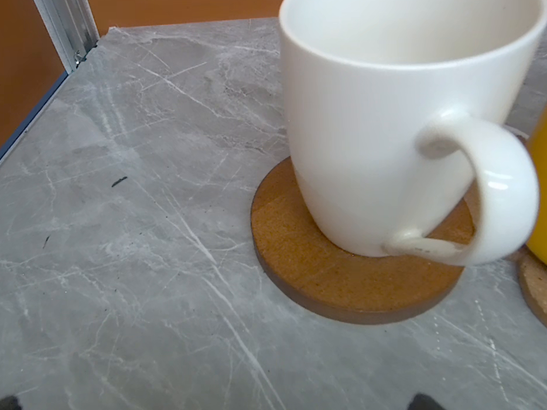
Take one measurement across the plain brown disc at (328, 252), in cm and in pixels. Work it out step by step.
Physical span ~ 9.5 cm
Opposite edges: (252, 204), (421, 312)
Span in the image = sqrt((421 - 252)**2 + (312 - 204)**2) = 201 px
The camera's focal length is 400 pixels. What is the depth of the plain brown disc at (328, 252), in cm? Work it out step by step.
Distance from the camera = focal length * physical span / span in the image = 400 * 9.5 / 201 = 18.9 cm
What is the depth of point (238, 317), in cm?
19.2
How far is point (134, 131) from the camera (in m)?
0.311
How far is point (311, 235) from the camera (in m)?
0.202
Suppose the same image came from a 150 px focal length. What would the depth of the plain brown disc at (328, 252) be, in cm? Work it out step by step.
Distance from the camera = focal length * physical span / span in the image = 150 * 9.5 / 201 = 7.1 cm
